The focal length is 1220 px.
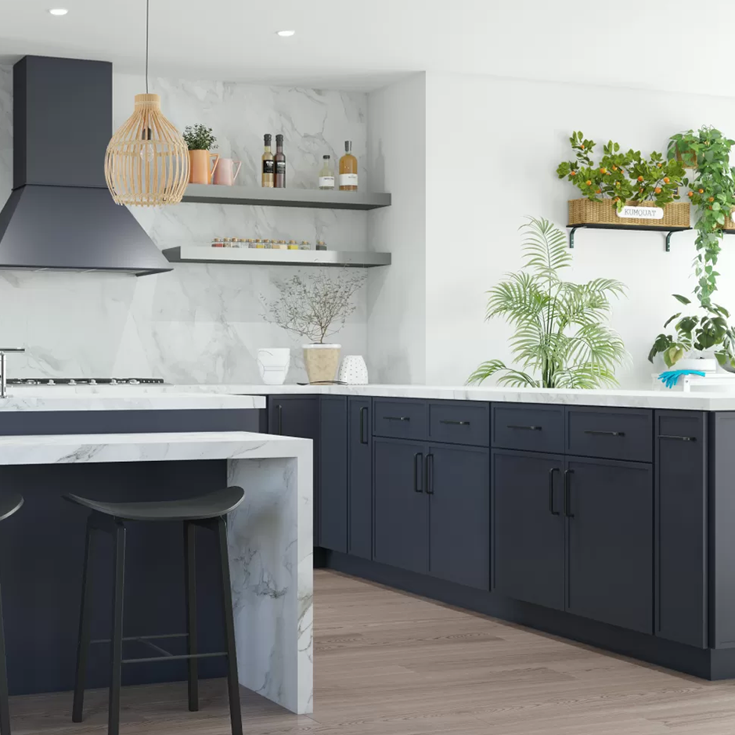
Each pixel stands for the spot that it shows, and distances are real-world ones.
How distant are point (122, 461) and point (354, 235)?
3832 millimetres

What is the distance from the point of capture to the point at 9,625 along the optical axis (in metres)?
3.52

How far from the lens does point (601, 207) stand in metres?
6.62

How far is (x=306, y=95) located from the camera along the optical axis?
690 cm

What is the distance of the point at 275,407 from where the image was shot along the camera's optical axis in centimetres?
607

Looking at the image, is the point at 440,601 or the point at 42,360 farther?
the point at 42,360

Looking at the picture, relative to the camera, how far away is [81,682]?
3241mm

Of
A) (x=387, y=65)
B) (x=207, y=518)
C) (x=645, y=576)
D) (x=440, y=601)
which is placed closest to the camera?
(x=207, y=518)

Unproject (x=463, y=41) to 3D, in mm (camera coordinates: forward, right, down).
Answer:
(5886, 466, -1577)

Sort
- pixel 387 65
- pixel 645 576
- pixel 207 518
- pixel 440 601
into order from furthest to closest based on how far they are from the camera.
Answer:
pixel 387 65 → pixel 440 601 → pixel 645 576 → pixel 207 518

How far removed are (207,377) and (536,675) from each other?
326 cm

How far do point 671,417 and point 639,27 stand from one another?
2.57 metres

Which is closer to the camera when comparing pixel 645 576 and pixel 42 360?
pixel 645 576

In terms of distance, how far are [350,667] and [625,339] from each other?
3.47m

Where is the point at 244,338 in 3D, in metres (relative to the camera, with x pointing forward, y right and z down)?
(6.73, -0.68, -0.16)

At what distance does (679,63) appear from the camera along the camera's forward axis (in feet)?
20.8

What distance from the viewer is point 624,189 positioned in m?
6.54

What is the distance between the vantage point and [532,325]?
6405 millimetres

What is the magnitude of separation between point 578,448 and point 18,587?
1.92 metres

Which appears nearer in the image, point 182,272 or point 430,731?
point 430,731

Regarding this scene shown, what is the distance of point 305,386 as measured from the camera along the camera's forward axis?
618 cm

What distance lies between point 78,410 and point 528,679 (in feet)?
5.35

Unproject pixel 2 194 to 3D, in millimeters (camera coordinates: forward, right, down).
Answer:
(6341, -1895, -899)
